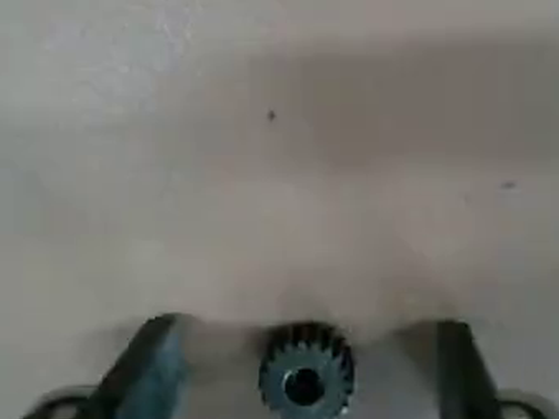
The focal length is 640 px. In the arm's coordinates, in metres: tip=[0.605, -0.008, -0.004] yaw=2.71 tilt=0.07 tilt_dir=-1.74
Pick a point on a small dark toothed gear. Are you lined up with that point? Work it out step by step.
Small dark toothed gear: at (309, 360)
Where the gripper would land: (308, 345)
Gap right in the image ≈ 0.001 m
Gap up in the image ≈ 0.002 m
Image right, in the arm's axes = (cos(yaw), sin(yaw)) = (cos(2.71), sin(2.71)) = (-0.908, 0.418)
Image up, in the arm's axes = (-sin(yaw), cos(yaw)) = (-0.418, -0.908)
Move = gap right × image right + gap up × image up = 0.001 × (-0.908, 0.418) + 0.002 × (-0.418, -0.908) = (-0.002, -0.001) m
Target = tip + move = (0.605, -0.008) + (-0.002, -0.001) = (0.603, -0.009) m
Length of the move = √((-0.002)² + (-0.001)²) = 0.002 m
Lined up (within 0.02 m)? 0.002 < 0.02, so yes
